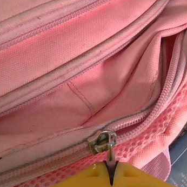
Give me the range from the camera to the bag at <68, 59>.
(A) 11.4cm (B) 103.4cm (C) 23.7cm (D) 49.5cm
-> A
How far does pixel <16, 114> lie from the point of view of this shot?
(A) 11.5cm (B) 5.8cm
-> A
Say whether pixel <64, 114> sits closer to the lens than pixel <65, 152> does.
(A) No (B) Yes
-> A
Please compute the straight-line distance between pixel <65, 152> and the bag at <68, 59>.
(A) 21.3cm (B) 10.1cm (C) 4.8cm (D) 44.7cm
-> C
